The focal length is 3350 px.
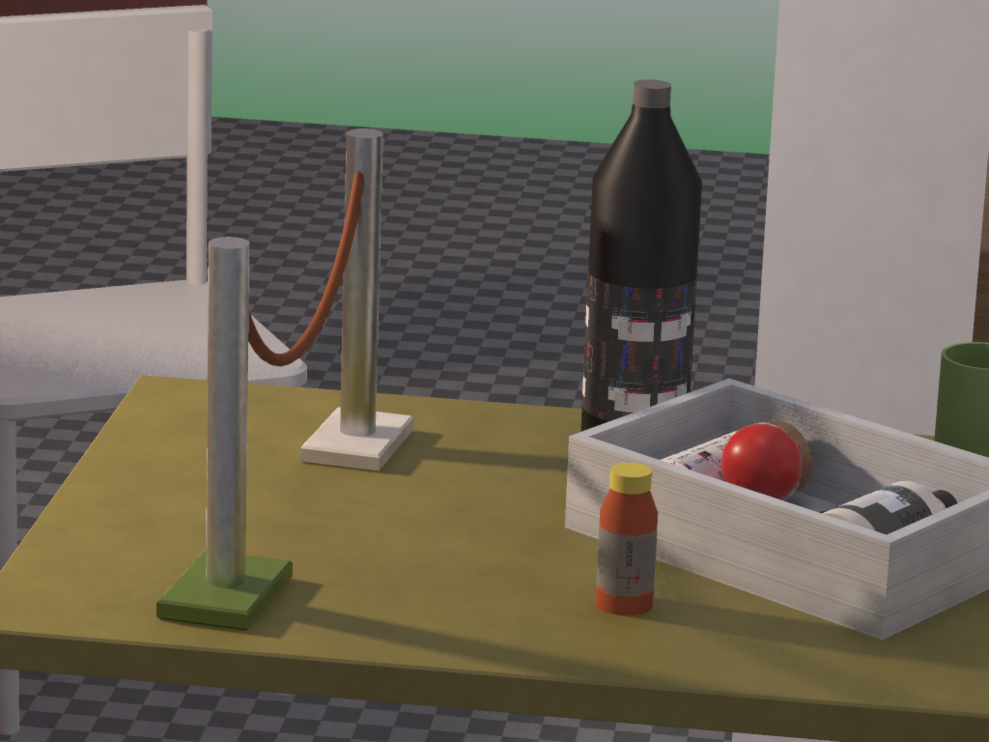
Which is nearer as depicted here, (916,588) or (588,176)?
(916,588)

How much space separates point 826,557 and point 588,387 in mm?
358

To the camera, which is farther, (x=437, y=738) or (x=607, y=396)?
(x=437, y=738)

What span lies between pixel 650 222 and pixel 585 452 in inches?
8.14

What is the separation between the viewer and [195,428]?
9.107 ft

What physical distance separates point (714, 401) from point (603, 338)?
102 millimetres

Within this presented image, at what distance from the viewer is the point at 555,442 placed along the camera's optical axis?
2.776 m

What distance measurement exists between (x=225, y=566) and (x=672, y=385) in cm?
46.3

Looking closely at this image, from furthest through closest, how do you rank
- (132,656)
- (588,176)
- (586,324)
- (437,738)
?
(588,176) → (437,738) → (586,324) → (132,656)

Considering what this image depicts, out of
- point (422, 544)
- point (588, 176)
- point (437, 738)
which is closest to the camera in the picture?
point (422, 544)

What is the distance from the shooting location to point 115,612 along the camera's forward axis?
7.898 feet

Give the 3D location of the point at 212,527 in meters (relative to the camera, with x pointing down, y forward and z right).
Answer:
(0.112, 2.407, -0.202)

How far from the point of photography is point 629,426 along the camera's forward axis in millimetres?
2608

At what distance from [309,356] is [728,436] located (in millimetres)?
3251

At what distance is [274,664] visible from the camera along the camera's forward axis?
92.47 inches

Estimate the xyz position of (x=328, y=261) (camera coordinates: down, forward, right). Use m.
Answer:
(-0.208, 6.353, -0.314)

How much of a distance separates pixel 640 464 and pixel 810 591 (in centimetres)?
15.6

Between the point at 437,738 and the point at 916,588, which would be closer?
the point at 916,588

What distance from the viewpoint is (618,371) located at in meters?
2.694

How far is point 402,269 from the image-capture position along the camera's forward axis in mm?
6323

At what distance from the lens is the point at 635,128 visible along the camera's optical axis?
2655 millimetres

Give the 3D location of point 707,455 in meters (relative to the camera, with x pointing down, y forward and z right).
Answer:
(0.065, 2.565, 0.163)

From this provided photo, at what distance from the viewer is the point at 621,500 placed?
2412 millimetres
